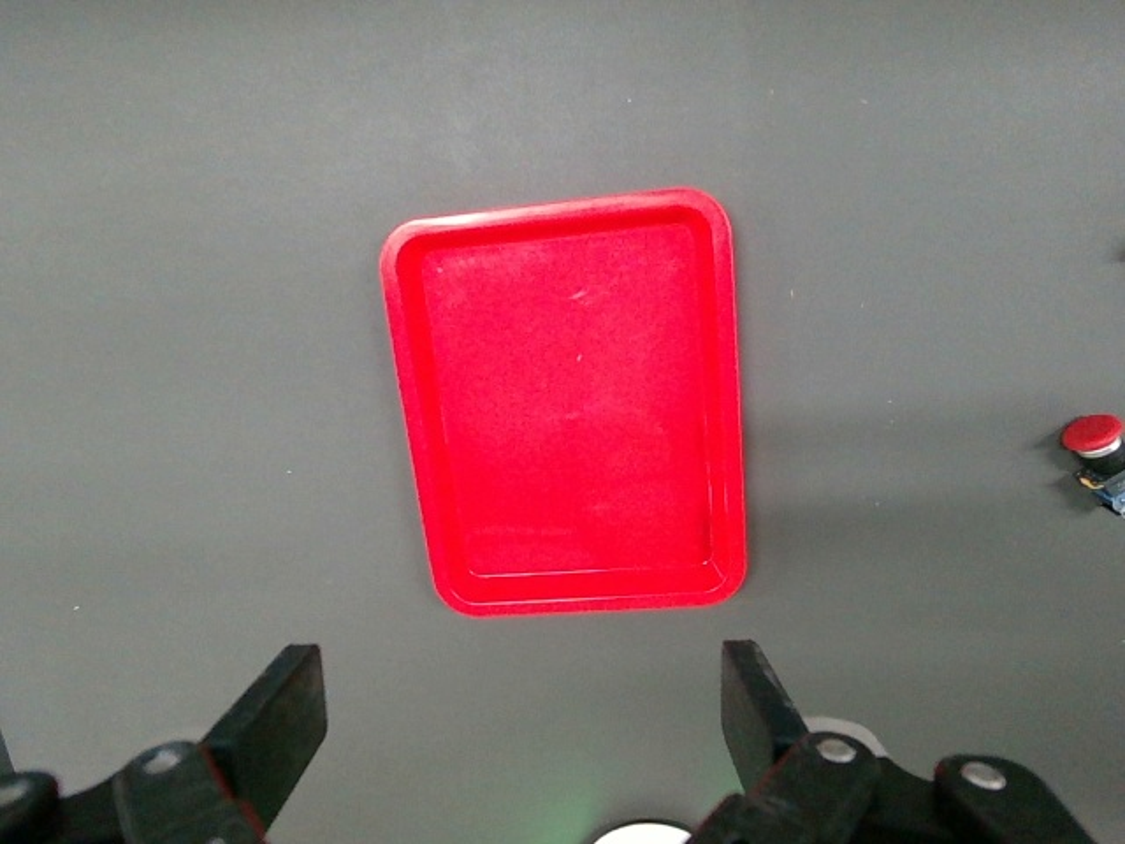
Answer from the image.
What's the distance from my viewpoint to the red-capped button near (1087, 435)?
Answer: 0.515m
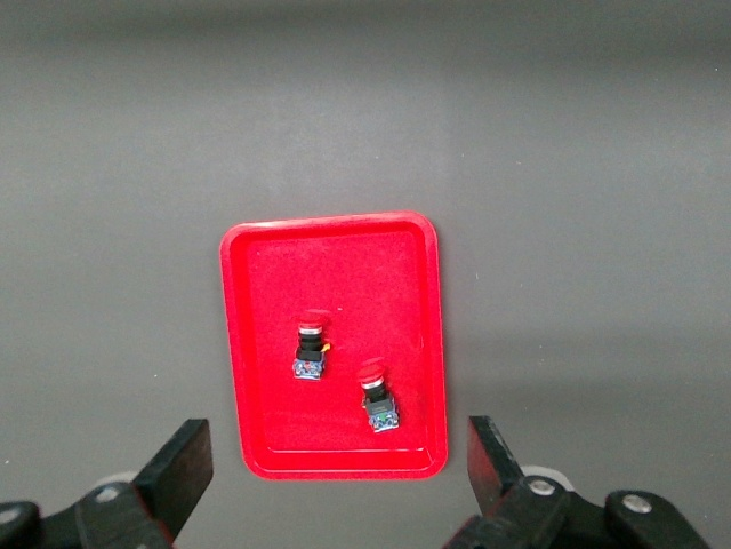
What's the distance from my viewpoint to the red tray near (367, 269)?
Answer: 0.554m
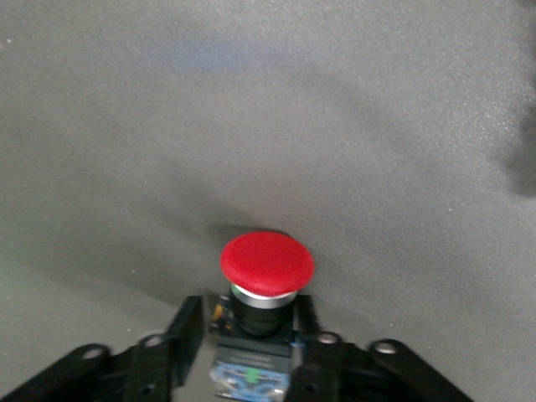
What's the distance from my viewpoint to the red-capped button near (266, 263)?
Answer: 0.130m
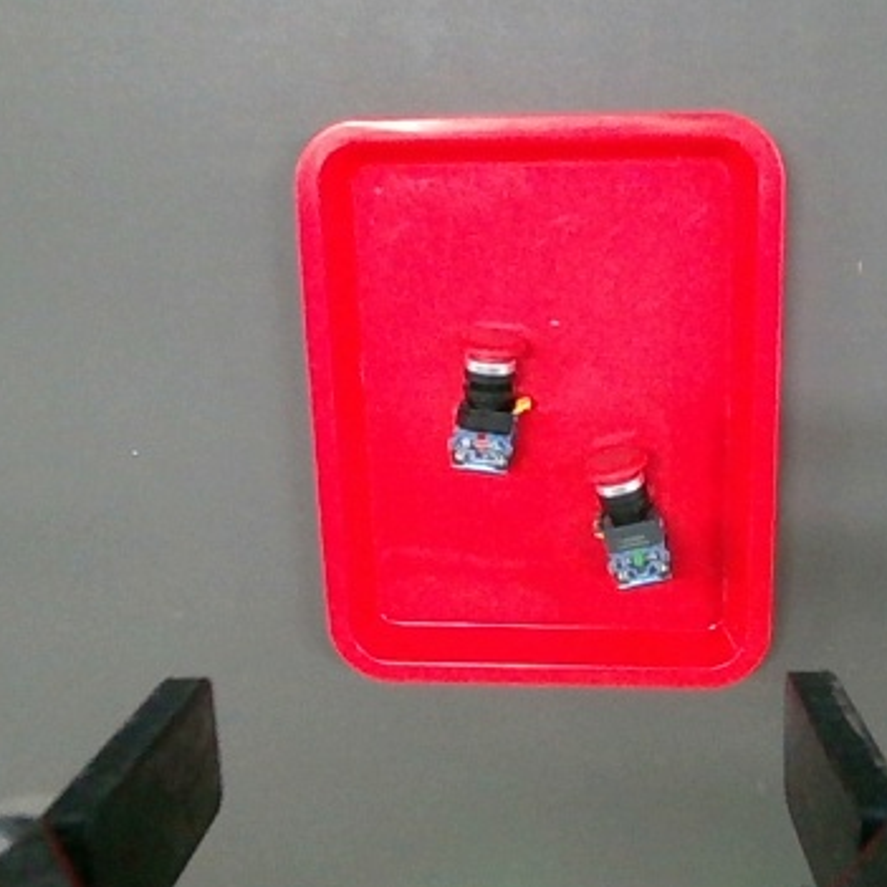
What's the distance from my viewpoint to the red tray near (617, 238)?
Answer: 0.557m
